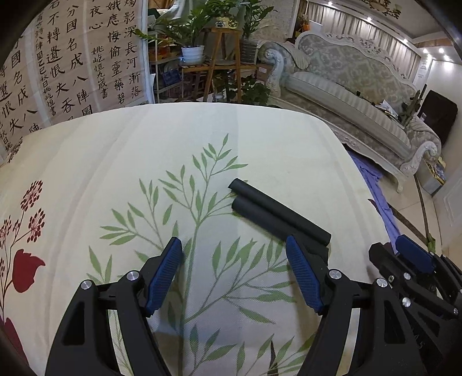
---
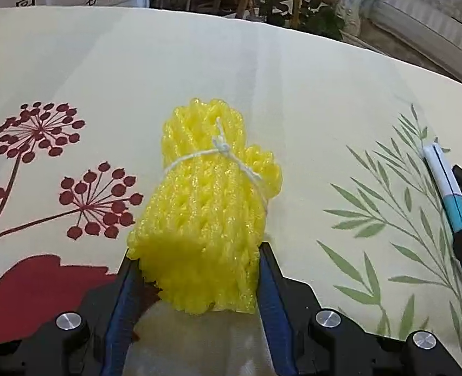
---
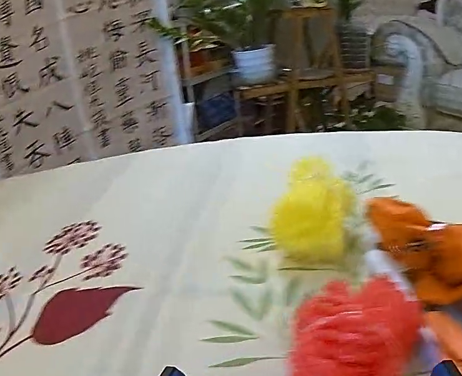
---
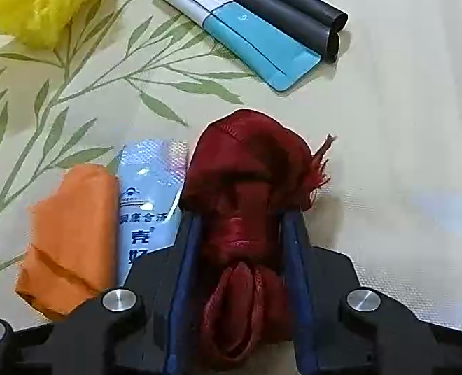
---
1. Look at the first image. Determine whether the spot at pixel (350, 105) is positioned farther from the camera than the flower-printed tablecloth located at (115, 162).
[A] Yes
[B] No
A
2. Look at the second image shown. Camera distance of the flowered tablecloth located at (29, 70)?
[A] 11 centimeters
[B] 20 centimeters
B
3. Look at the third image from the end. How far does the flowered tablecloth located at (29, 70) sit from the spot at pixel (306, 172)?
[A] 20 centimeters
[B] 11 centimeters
A
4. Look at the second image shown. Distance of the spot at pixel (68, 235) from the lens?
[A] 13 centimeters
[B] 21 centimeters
A
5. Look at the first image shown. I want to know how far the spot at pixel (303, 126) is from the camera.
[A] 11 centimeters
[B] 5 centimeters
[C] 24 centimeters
C
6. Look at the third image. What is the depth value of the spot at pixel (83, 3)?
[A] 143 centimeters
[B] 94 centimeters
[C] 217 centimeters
B
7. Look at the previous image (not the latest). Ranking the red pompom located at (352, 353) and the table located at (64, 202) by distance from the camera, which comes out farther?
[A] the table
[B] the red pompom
A
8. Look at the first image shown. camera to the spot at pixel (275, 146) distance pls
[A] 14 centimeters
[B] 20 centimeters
B
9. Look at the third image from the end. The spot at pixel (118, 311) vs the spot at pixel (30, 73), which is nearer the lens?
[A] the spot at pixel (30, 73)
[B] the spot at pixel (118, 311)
B
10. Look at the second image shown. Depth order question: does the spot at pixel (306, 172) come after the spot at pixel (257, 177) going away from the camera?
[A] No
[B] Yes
B
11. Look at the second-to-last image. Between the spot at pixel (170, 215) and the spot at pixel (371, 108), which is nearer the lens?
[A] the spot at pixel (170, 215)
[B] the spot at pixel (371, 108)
A
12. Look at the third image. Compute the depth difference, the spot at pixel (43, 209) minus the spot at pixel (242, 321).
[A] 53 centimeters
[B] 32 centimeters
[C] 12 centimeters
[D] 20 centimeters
D
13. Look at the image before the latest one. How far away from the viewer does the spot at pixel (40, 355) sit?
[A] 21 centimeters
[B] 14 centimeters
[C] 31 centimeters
A
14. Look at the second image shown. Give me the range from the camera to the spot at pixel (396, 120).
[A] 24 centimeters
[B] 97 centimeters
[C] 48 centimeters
A
